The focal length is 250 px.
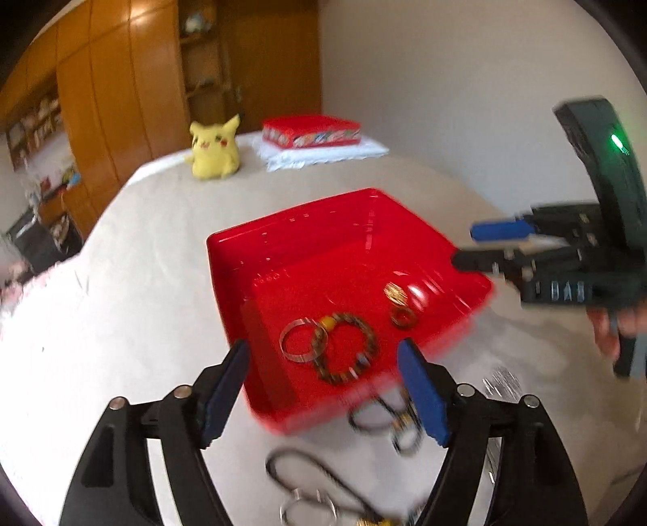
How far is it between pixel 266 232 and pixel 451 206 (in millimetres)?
372

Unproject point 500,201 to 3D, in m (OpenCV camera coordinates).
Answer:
(0.812, -0.340, 0.898)

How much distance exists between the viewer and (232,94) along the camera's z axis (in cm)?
184.2

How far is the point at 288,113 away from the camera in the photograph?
2221mm

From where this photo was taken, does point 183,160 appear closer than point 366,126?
Yes

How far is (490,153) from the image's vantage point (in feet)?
2.761

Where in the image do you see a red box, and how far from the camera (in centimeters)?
(311,132), 60.1 centimeters

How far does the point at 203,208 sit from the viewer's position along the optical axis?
45.6cm

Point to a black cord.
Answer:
(324, 478)

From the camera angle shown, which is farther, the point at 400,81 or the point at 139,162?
the point at 139,162

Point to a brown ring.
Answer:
(403,317)

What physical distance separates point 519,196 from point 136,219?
4.408ft

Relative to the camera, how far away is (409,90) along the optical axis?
1.114 metres

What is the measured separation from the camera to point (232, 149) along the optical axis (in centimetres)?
52.8

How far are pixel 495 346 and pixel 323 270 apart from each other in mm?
240

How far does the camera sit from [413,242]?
0.315 m

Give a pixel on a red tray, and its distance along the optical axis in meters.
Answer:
(283, 227), 0.325 meters

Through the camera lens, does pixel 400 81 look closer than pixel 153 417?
No

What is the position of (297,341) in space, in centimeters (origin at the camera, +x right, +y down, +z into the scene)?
(-2.7, 6.9, 25.4)

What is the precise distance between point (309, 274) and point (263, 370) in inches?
5.51

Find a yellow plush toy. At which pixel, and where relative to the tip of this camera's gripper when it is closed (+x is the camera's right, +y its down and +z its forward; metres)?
(214,148), offset (-0.257, -0.335, 0.360)

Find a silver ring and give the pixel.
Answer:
[298, 341]

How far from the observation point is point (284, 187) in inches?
19.80
